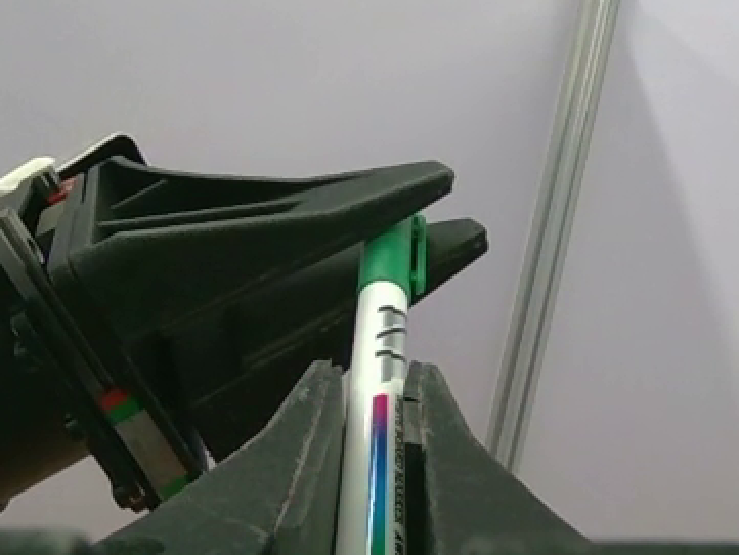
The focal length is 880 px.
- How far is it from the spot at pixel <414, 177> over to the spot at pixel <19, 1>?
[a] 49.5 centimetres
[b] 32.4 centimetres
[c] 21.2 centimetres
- [a]
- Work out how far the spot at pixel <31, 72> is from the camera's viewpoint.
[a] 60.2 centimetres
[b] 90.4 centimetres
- [a]
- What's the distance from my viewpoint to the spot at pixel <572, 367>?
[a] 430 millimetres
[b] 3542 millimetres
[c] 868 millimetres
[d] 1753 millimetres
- [c]
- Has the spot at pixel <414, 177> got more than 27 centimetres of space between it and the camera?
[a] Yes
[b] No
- [b]
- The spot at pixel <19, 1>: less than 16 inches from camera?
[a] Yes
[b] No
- [b]
